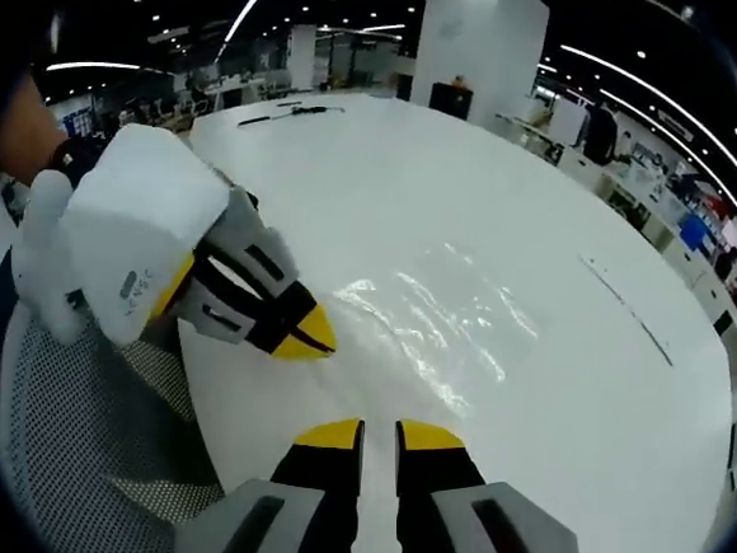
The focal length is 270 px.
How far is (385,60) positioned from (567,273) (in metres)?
5.07

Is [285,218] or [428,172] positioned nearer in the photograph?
[285,218]

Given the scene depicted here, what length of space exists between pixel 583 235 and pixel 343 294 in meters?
0.52

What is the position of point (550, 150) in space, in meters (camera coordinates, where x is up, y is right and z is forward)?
(1.152, 1.605, 1.791)

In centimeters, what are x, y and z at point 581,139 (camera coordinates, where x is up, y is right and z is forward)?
(115.5, 170.8, 144.8)

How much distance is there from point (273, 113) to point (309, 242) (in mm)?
889

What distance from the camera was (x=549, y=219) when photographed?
44.5 centimetres

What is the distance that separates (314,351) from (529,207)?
501mm

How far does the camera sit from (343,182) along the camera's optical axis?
1.450ft

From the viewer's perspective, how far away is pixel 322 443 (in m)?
0.08

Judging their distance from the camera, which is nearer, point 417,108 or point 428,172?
point 428,172

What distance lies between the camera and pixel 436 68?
198.8 cm

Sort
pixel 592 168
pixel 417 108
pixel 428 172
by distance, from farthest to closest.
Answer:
pixel 592 168
pixel 417 108
pixel 428 172

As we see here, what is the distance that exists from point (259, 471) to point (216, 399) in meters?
0.07

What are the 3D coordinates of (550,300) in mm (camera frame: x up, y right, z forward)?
(-29, 233, 285)

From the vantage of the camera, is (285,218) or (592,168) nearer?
(285,218)

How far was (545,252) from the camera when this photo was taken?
0.36 metres

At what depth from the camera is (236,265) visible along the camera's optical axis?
0.13 meters

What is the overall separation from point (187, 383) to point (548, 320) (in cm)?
38.3

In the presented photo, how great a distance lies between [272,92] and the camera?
3785mm

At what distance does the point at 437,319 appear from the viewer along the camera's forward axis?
254mm

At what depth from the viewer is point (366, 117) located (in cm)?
85.3

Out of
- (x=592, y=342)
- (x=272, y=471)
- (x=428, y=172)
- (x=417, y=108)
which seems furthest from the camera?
(x=417, y=108)
